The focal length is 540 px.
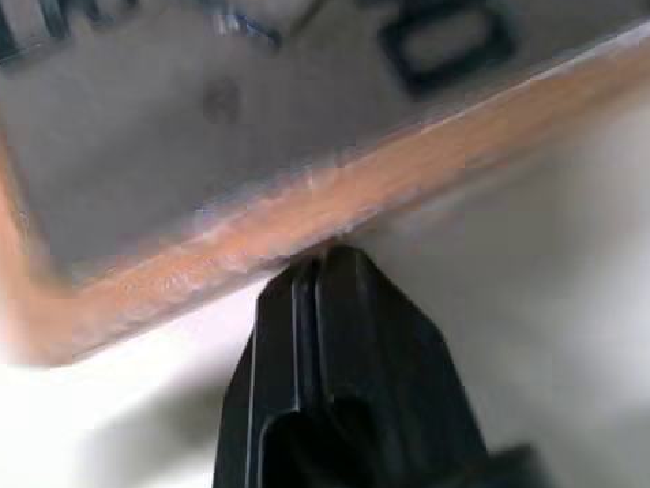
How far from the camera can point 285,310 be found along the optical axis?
80mm

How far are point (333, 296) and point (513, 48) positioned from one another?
0.05 meters

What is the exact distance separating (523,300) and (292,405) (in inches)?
2.30

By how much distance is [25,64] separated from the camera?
101mm

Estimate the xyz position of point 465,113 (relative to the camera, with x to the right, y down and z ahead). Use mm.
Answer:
(22, -21, 87)

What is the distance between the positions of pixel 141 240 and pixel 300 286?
1.15 inches

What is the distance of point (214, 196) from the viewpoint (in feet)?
0.29

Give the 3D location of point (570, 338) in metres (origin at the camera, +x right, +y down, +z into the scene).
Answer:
(0.045, 0.018, 0.103)

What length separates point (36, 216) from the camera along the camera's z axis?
92mm

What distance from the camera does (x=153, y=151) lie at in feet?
0.31

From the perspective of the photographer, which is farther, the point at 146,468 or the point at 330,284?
the point at 146,468

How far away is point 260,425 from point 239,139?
49mm

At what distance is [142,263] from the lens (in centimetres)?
8.8

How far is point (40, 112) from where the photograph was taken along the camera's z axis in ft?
0.32

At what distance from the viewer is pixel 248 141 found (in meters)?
0.09

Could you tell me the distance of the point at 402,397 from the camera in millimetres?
63

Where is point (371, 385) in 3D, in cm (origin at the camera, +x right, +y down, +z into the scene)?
(0.5, 1.7, 6.4)

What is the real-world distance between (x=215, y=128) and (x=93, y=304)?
0.120 ft

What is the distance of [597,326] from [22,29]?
12.6 cm

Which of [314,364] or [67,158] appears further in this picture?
[67,158]
